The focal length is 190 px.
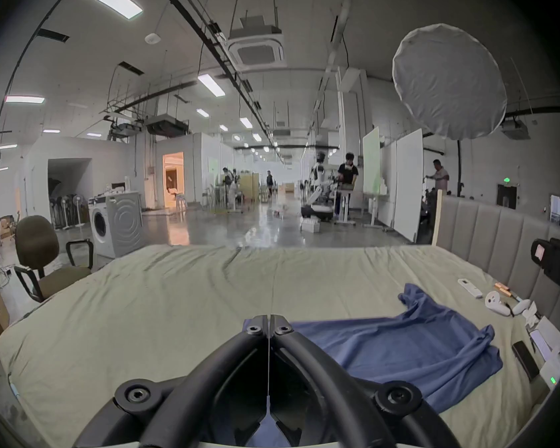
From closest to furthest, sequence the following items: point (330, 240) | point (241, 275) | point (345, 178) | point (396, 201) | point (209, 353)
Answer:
point (209, 353)
point (241, 275)
point (330, 240)
point (396, 201)
point (345, 178)

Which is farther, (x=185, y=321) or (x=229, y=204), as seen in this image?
(x=229, y=204)

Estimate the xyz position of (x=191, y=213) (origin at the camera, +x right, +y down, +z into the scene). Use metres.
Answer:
(-2.775, -0.347, 5.499)

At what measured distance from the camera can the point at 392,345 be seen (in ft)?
1.120

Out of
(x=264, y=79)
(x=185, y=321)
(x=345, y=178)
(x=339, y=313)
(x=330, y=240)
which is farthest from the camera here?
(x=264, y=79)

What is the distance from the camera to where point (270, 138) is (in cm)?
717.0

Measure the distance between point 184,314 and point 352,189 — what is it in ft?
13.702

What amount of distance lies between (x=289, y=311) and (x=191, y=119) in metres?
8.293

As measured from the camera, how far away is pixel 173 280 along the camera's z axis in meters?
0.634

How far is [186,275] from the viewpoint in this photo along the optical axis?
0.682 m

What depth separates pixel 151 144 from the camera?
19.860 feet

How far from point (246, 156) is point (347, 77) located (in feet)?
15.874

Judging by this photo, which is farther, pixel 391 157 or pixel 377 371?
pixel 391 157

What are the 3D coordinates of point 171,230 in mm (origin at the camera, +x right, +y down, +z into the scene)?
(-2258, 126, 3536)

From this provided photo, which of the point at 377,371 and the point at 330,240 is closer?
the point at 377,371

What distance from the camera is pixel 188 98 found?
5682 millimetres

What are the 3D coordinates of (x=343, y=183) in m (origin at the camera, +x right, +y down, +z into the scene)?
(1.429, -0.924, 4.102)

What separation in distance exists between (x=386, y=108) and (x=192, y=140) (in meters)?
7.440

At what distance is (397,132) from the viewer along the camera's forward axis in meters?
5.804

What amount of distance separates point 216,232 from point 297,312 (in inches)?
125.31

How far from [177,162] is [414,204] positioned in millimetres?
7750

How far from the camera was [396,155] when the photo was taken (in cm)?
304.2

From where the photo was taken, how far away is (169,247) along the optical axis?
1.020 metres
